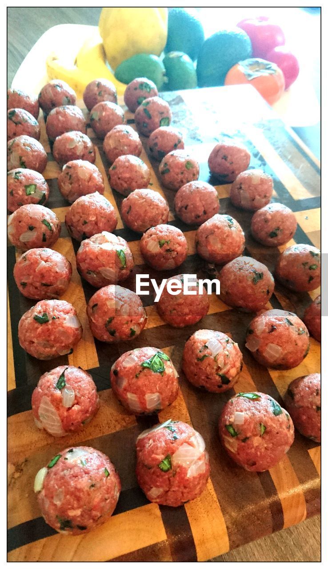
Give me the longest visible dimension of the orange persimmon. about 0.073 meters
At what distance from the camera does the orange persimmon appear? about 0.647 meters
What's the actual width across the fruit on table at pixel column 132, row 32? about 0.083 meters
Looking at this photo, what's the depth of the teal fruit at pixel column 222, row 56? about 0.654 meters
